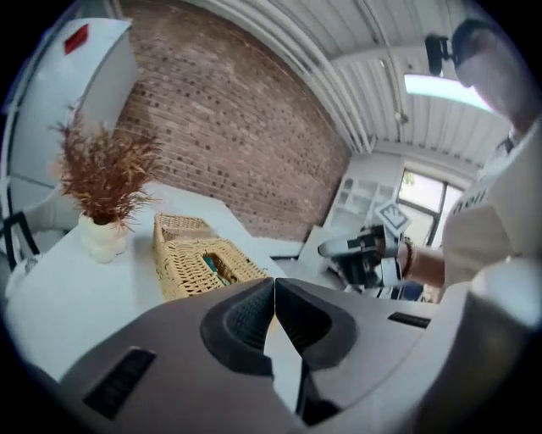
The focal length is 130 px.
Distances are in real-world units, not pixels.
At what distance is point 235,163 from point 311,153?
1181 millimetres

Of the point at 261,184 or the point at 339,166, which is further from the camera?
the point at 339,166

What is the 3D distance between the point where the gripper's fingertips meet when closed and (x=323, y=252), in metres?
0.160

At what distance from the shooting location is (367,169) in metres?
2.266

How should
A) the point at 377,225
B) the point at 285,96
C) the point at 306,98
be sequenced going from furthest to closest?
the point at 306,98 > the point at 285,96 > the point at 377,225

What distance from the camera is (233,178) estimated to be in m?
1.255

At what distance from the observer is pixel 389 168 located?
192.5cm

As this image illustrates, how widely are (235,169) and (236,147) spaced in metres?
0.228

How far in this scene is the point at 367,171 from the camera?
2264 mm

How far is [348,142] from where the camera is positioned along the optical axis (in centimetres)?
223.7

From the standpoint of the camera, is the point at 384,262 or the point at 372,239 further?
the point at 372,239

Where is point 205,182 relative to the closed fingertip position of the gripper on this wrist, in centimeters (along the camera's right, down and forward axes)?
(-64.1, -36.0, 99.4)

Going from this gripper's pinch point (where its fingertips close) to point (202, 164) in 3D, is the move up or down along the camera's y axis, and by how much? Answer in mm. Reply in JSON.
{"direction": "up", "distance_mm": 516}

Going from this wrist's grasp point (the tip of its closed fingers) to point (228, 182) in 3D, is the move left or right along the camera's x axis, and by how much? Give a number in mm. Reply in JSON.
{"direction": "left", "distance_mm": 459}

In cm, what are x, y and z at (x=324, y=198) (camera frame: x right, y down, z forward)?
(103.1, -32.6, 242.5)

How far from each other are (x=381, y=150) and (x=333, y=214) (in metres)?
1.728

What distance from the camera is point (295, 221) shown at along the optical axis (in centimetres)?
212.4

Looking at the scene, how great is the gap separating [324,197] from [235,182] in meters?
1.804

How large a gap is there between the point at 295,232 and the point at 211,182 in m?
1.612

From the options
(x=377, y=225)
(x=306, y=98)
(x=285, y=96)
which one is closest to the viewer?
(x=377, y=225)

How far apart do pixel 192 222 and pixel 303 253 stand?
2.381m

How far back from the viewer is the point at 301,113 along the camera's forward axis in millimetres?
1408

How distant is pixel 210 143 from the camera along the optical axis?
997mm

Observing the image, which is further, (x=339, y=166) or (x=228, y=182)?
(x=339, y=166)

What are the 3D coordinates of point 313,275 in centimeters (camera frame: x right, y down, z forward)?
(73.8, 107.9, 212.6)

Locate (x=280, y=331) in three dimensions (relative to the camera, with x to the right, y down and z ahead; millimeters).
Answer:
(17, 241, 212)

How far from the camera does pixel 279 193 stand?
1.685 meters
